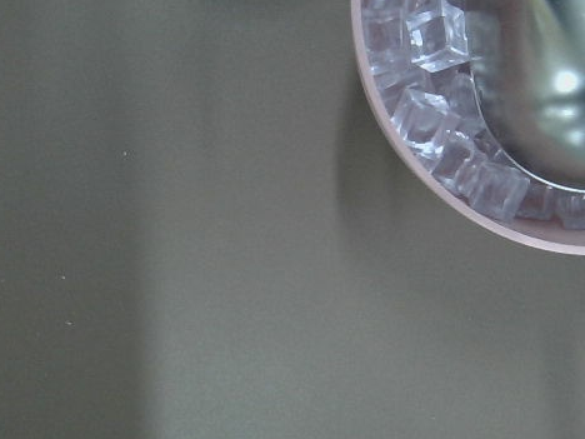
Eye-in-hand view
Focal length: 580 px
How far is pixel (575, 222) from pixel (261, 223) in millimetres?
155 mm
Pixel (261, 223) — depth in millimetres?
318 mm
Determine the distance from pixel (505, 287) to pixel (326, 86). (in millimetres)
151 mm
